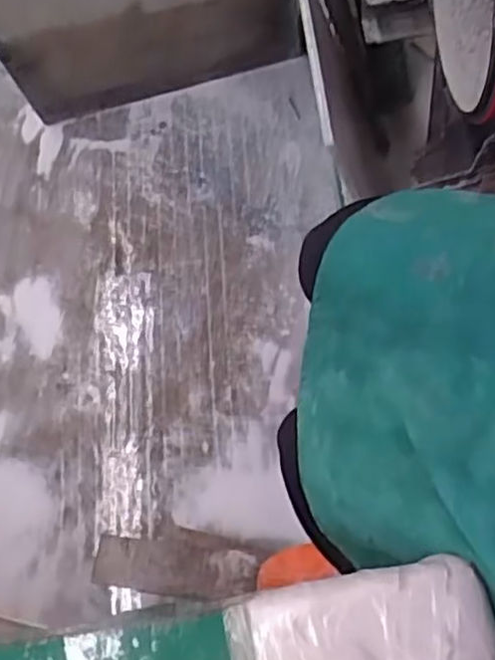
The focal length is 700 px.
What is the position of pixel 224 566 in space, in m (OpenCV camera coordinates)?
(-0.030, 0.337, 1.021)

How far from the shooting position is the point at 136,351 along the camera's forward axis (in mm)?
1299

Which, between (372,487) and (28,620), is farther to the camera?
(28,620)

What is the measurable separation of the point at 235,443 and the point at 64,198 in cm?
59.6

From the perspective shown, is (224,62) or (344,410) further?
(224,62)

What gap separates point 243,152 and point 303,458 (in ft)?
3.063

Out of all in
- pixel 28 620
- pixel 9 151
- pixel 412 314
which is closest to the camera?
pixel 412 314

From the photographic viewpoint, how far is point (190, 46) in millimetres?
1360

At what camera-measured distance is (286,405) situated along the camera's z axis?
126.2 cm

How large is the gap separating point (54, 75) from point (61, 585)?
906 millimetres

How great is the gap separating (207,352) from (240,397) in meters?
0.104

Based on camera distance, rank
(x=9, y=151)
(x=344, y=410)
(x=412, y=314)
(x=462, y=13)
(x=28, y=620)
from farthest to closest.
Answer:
(x=9, y=151)
(x=28, y=620)
(x=462, y=13)
(x=344, y=410)
(x=412, y=314)

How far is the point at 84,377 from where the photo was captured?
1.308 m

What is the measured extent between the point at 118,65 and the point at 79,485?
78.0 cm

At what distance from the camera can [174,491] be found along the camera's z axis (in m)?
1.214

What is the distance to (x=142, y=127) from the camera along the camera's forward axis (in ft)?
4.727

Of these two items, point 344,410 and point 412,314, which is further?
point 344,410

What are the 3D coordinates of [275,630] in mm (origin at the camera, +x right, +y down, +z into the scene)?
(18, 189, 450)

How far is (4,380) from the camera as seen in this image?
131.7cm

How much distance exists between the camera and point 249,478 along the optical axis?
3.952ft

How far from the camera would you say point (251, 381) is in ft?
4.170

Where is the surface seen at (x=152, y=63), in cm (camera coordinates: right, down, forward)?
(-18.3, -52.0, 137.2)

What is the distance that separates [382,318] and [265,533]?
2.353 ft
